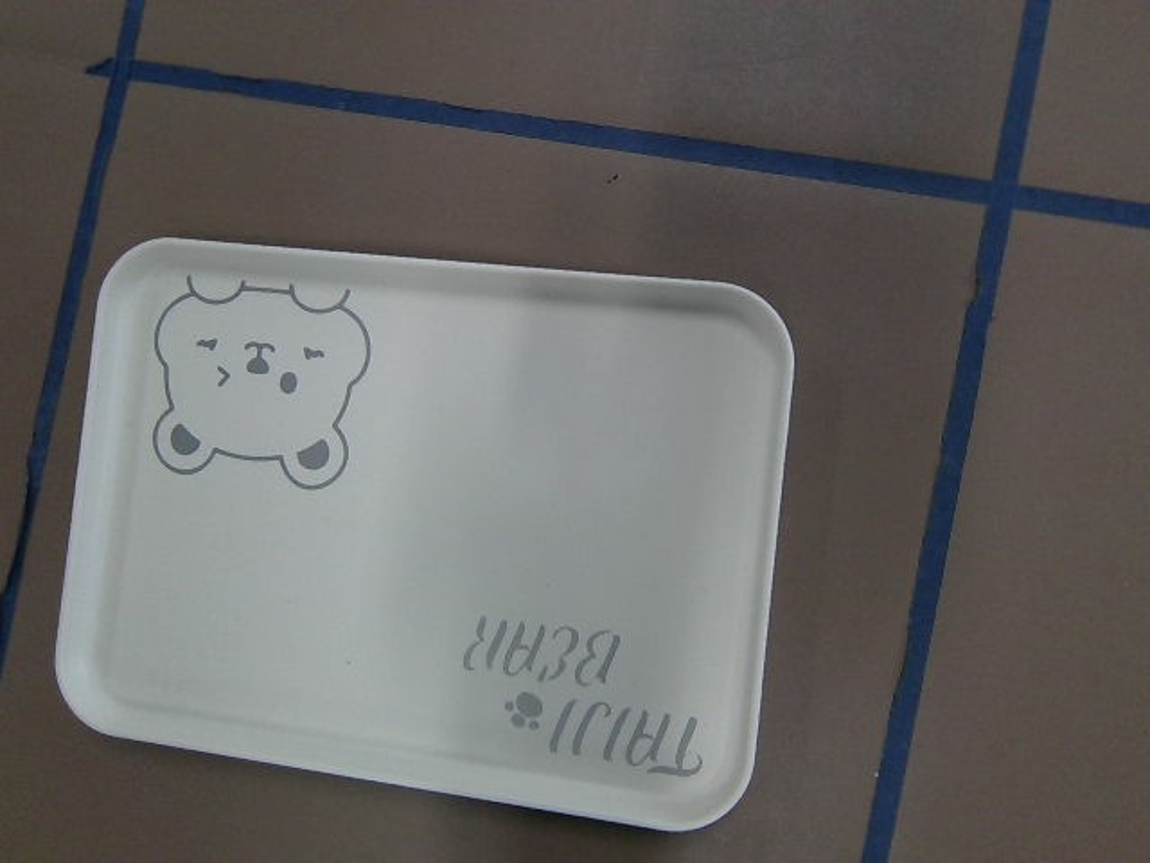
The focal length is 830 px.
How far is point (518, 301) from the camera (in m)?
0.362
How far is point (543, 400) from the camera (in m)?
0.360
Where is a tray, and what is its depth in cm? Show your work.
Pixel: (424, 522)
Edge pixels: (77, 491), (772, 565)
Apparent size = sqrt((772 - 77)^2 + (565 - 491)^2) = 699 px
Physical size ≈ 31.1 cm
Depth = focal length * physical size / apparent size = 830 * 31.1 / 699 = 36.9 cm
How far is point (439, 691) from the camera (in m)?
0.360
